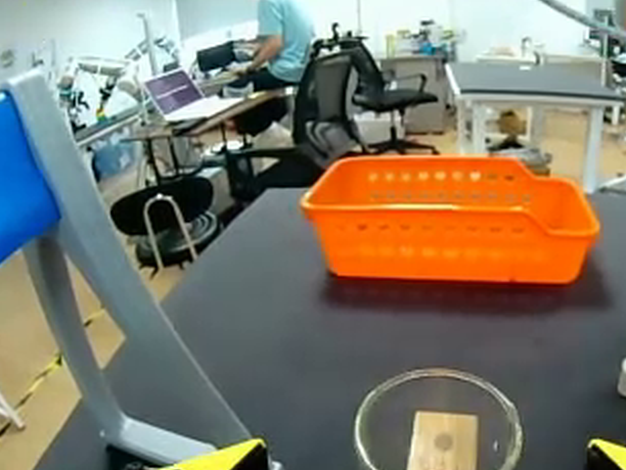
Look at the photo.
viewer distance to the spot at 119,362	15.9 inches.
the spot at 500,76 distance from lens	72.7 inches.
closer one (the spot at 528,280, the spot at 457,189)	The spot at 528,280.
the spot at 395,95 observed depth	115.3 inches.
